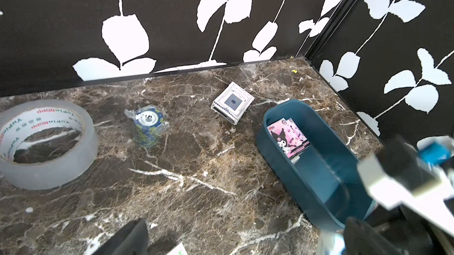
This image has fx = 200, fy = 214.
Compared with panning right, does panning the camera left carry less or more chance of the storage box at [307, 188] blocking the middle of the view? less
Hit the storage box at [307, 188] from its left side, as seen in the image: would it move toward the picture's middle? no
